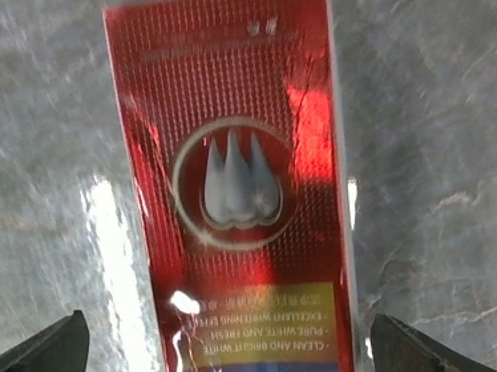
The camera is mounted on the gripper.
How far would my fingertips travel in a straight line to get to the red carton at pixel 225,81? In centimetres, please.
6.7

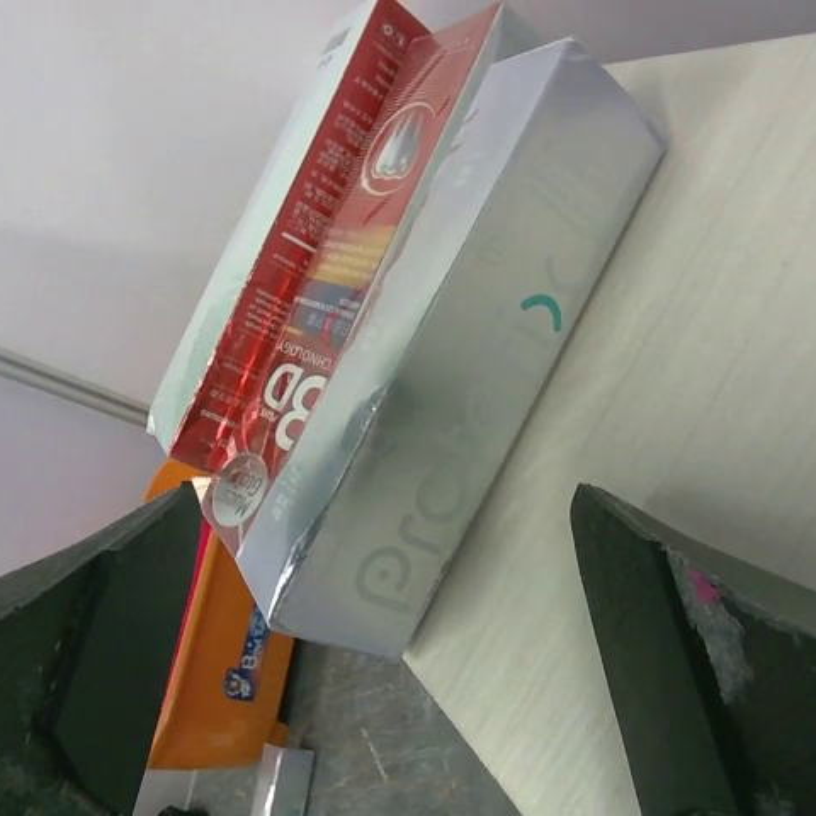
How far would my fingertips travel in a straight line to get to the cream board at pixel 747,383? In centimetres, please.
8.4

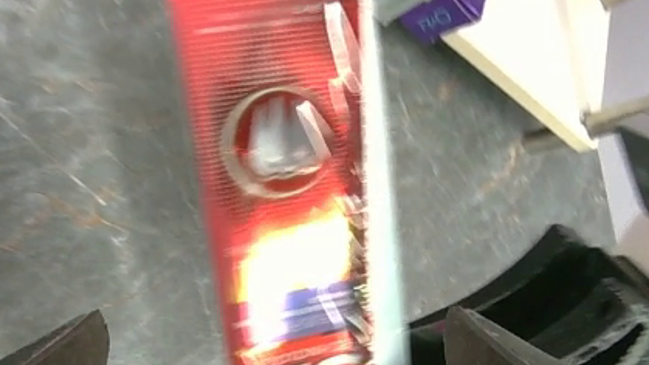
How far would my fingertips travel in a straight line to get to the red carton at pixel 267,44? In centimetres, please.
8.4

